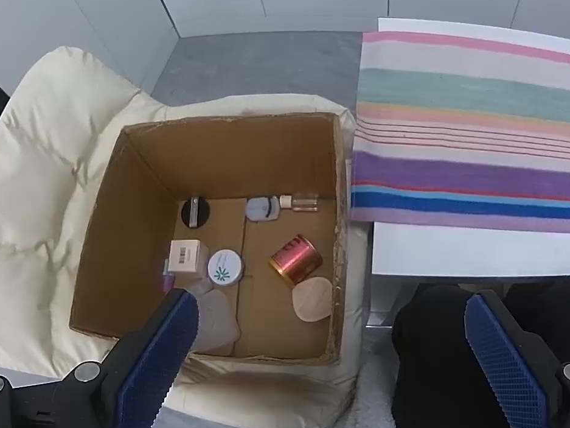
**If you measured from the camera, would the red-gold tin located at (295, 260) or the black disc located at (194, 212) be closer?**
I'd say the red-gold tin.

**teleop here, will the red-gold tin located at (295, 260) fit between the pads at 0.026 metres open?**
no

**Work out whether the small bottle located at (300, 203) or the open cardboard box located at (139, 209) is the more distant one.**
Probably the small bottle.

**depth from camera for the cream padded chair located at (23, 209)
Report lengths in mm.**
Approximately 404 millimetres.

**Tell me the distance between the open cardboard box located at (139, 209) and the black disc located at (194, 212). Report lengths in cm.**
They're about 11.8 centimetres apart.

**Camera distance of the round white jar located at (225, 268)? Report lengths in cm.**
Depth: 54.5 centimetres.

